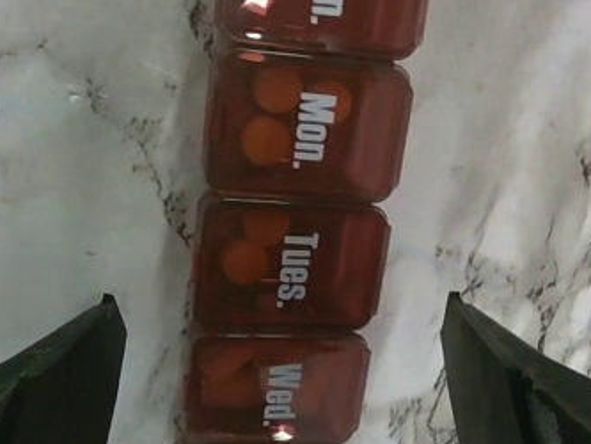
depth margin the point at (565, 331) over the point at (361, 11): 6.3 centimetres
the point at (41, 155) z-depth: 14.7 centimetres
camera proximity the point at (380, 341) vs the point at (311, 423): the point at (311, 423)
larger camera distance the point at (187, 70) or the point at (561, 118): the point at (561, 118)
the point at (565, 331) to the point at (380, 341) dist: 5.5 centimetres
